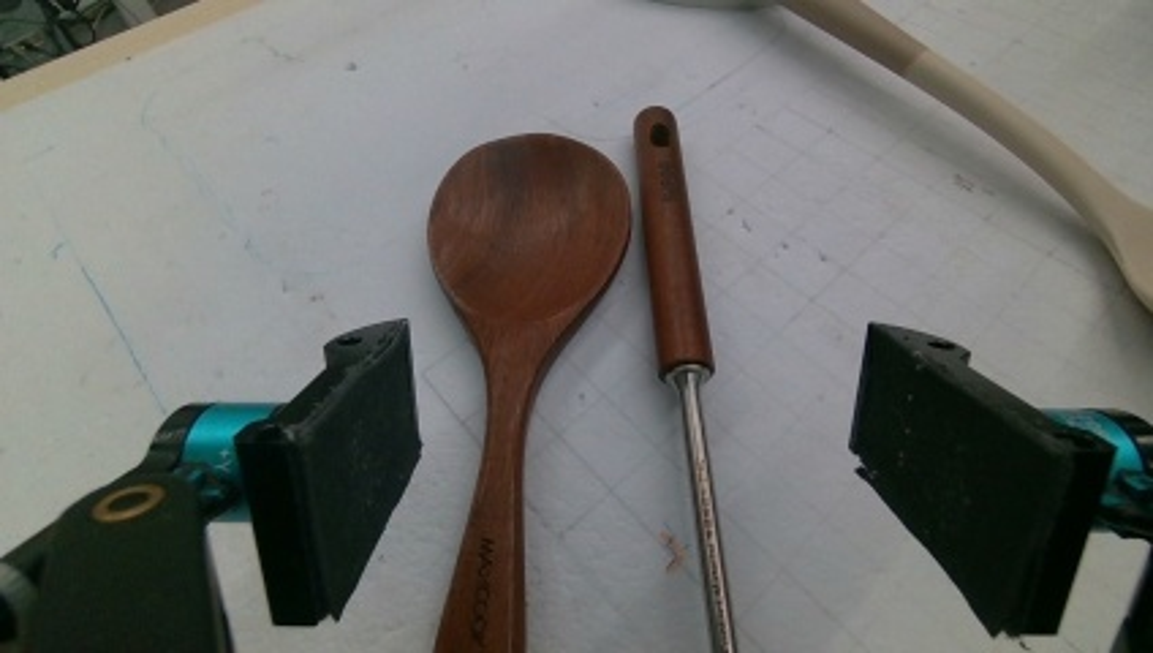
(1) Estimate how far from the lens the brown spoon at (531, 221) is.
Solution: 226 mm.
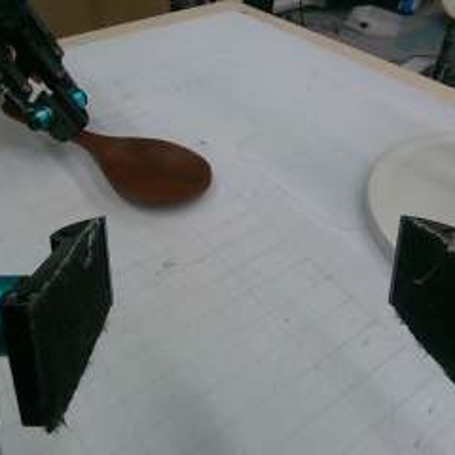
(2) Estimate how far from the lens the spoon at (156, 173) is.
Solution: 325 mm.
